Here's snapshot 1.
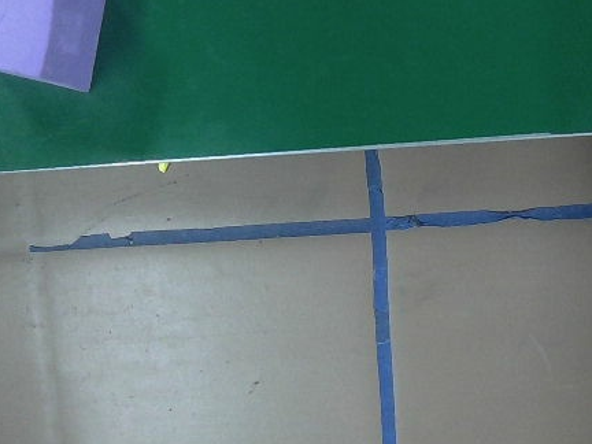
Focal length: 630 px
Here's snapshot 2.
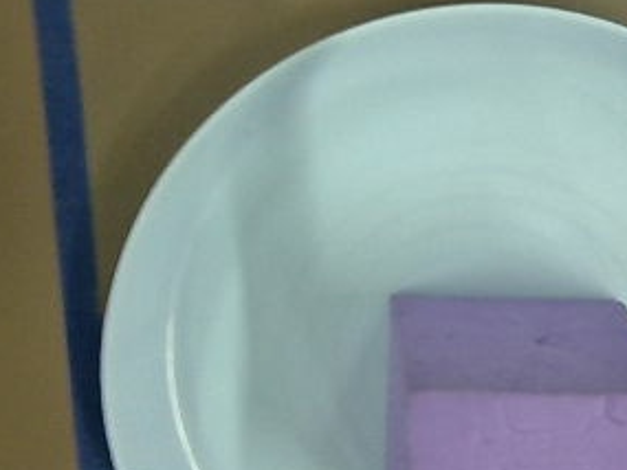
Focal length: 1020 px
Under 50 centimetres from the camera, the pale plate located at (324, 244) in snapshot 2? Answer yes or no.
Yes
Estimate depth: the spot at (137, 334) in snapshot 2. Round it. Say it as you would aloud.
Twenty-seven centimetres
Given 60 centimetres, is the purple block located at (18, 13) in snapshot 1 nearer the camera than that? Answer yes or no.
Yes
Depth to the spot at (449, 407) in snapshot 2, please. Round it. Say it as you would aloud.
Twenty-one centimetres
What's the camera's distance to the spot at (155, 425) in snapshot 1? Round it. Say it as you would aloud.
Forty-eight centimetres
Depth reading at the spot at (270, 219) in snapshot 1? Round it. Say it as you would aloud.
Forty-five centimetres
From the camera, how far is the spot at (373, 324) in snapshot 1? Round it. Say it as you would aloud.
Forty-five centimetres
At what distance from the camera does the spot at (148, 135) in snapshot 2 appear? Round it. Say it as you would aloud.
Twenty-six centimetres
